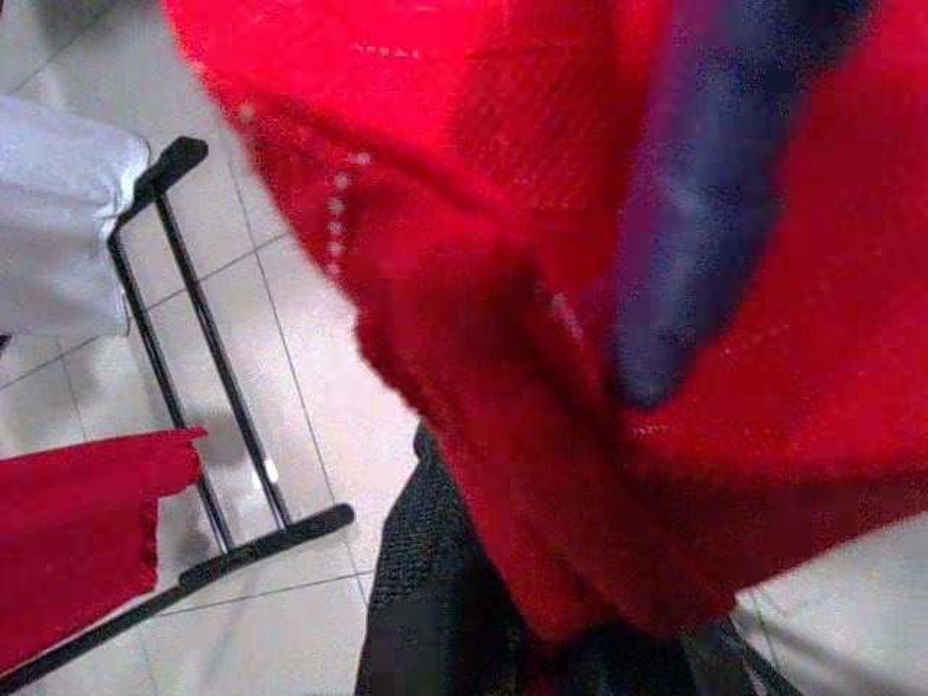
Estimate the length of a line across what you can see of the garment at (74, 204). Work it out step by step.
Actual size ~ 31.5 cm
Edge pixels: (74, 116), (74, 335)
Size in pixels = 335 - 116 = 219 px
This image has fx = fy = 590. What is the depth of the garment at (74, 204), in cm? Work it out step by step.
Depth = focal length * actual size / size in pixels = 590 * 31.5 / 219 = 84.9 cm
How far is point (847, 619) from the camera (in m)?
0.648
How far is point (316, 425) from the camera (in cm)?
86.6
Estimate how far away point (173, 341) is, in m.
0.931
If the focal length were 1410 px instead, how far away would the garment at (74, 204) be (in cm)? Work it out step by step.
Depth = focal length * actual size / size in pixels = 1410 * 31.5 / 219 = 202.8 cm
